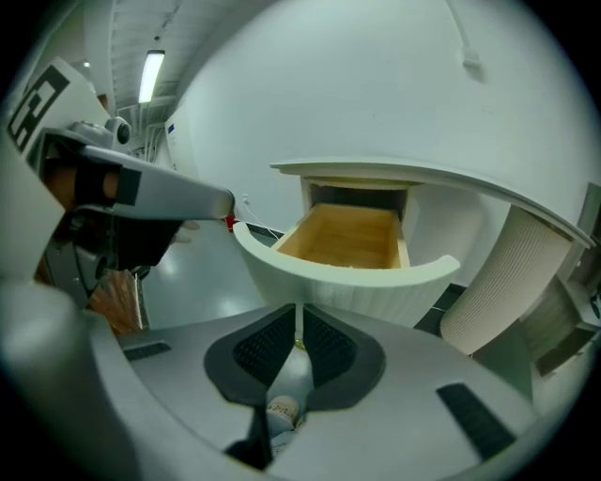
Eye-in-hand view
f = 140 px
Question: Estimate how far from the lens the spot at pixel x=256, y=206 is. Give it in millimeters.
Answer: 1429 millimeters

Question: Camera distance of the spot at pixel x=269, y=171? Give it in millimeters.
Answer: 1105 millimeters

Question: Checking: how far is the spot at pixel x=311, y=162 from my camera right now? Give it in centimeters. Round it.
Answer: 22 centimeters

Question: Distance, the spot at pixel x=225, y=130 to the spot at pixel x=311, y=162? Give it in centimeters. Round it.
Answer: 155 centimeters

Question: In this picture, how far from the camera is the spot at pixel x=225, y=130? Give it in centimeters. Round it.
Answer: 114 centimeters

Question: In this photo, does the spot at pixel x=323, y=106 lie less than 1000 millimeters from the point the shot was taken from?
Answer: Yes

